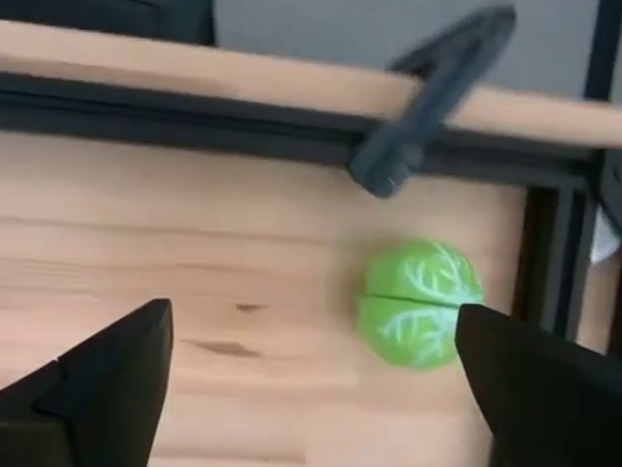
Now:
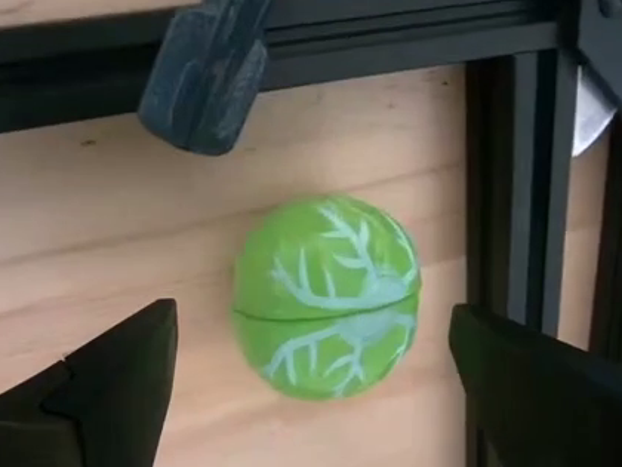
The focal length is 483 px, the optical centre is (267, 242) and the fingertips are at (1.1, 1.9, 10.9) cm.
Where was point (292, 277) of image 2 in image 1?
[413, 273]
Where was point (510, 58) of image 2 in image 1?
[556, 189]
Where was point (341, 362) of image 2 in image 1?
[431, 332]
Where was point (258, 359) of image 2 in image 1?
[378, 321]
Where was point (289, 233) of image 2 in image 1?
[415, 250]
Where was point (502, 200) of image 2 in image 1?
[541, 281]
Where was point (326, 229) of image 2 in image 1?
[437, 253]
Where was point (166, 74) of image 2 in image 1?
[373, 148]
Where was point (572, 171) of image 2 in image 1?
[590, 277]
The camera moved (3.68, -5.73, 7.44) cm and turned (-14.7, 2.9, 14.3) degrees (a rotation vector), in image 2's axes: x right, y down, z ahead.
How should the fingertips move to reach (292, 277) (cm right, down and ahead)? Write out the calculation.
In image 1: (413, 273)
Lens distortion: small
Corrected for the turn = (413, 273) rotated by (14.7, -2.9, -14.3) degrees = (378, 115)
Shift in y = 115 - 277 = -162 px
Pixels from centre = 115 - 242 = -127 px
Depth = (focal length * move down - pixels from centre * move ahead) / shift = (483 * (-5.73) - (-127) * 7.44) / (-162) = (-2767.59 - (-944.88)) / (-162) = -1822.71 / (-162) = 11.3 cm
Right of the camera = (x - centre x) * depth / focal length = (292 - 267) * 11.3 / 483 = 0.6 cm
Down from the camera = (y - centre y) * depth / focal length = (277 - 242) * 11.3 / 483 = 0.8 cm
From the fingertips = (right, down, depth) - fingertips = (0.6, 0.8, 11.3) - (1.1, 1.9, 10.9) = (-0.5, -1.1, 0.4) cm
Between the fingers? maybe
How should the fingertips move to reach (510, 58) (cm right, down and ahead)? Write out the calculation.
In image 1: (556, 189)
Lens distortion: small
Corrected for the turn = (556, 189) rotated by (14.7, -2.9, -14.3) degrees = (507, -11)
Shift in y = -11 - 58 = -69 px
Pixels from centre = -11 - 242 = -253 px
Depth = (focal length * move down - pixels from centre * move ahead) / shift = (483 * (-5.73) - (-253) * 7.44) / (-69) = (-2767.59 - (-1882.32)) / (-69) = -885.27 / (-69) = 12.8 cm
Right of the camera = (x - centre x) * depth / focal length = (510 - 267) * 12.8 / 483 = 6.4 cm
Down from the camera = (y - centre y) * depth / focal length = (58 - 242) * 12.8 / 483 = -4.9 cm
From the fingertips = (right, down, depth) - fingertips = (6.4, -4.9, 12.8) - (1.1, 1.9, 10.9) = (5.3, -6.8, 1.9) cm
Between the fingers? no
